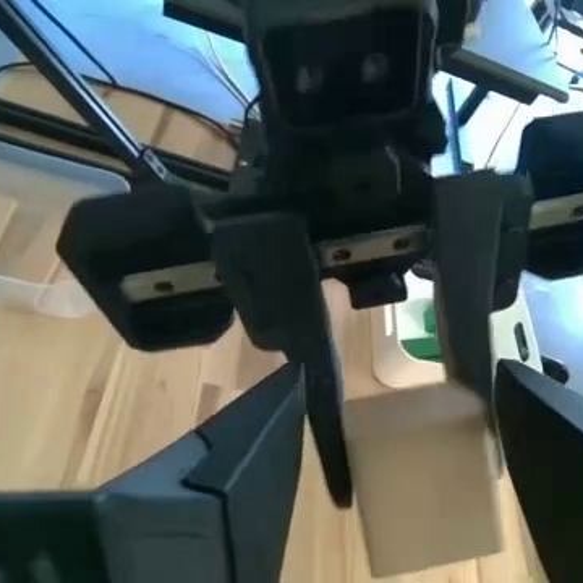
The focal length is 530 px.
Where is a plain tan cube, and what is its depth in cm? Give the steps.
Position in the image: (418, 439)
Endpoints: (356, 489), (493, 466)
Apparent size = √((493 − 356)² + (489 − 466)²) = 139 px
Actual size ≈ 3.0 cm
Distance = focal length × actual size / apparent size = 530 × 3.0 / 139 = 11.4 cm
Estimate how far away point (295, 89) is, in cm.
14.8
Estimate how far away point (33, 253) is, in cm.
52.6
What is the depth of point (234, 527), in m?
0.062
